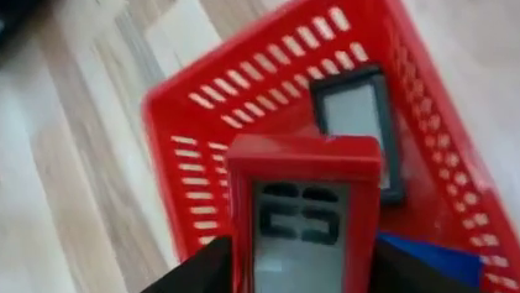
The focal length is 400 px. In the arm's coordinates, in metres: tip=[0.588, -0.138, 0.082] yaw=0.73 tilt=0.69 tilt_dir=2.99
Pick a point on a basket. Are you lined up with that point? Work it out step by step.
Basket: pixel (200, 146)
Going straight down, the gripper lands at: (301, 253)
Offset right in the image ≈ -0.073 m
Offset up in the image ≈ 0.050 m
Image right, in the arm's axes = (cos(yaw), sin(yaw)) = (cos(0.73), sin(0.73)) = (0.745, 0.667)
Image up, in the arm's axes = (-sin(yaw), cos(yaw)) = (-0.667, 0.745)
Move = offset right · image right + offset up · image up = -0.073 · (0.745, 0.667) + 0.050 · (-0.667, 0.745) = (-0.088, -0.011) m
Target = tip + move = (0.588, -0.138) + (-0.088, -0.011) = (0.500, -0.149) m
Length of the move = √((-0.088)² + (-0.011)²) = 0.089 m
Lined up (within 0.02 m)? 0.089 ≥ 0.02, so no
